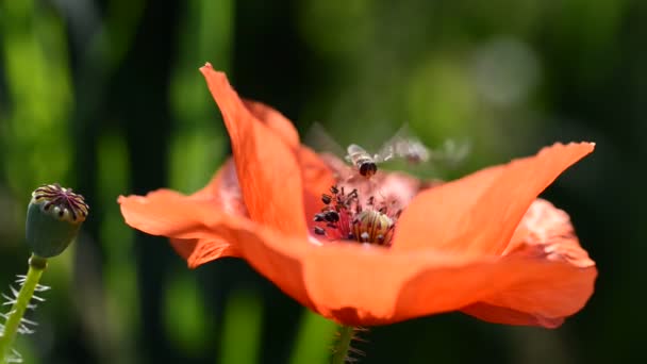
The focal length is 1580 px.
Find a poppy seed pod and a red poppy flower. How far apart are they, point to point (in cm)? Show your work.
Poppy seed pod: pixel (53, 219), depth ≈ 22.2 cm
Red poppy flower: pixel (413, 246), depth ≈ 25.6 cm
Difference in the image plane ≈ 5.3 cm
Depth difference = 25.6 - 22.2 = 3.4 cm
Straight-line distance = √(difference in the image plane² + depth difference²) = √(5.3² + 3.4²) = 6.3 cm
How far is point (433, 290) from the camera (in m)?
0.236
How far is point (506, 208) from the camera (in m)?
0.250
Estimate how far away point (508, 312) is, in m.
0.264
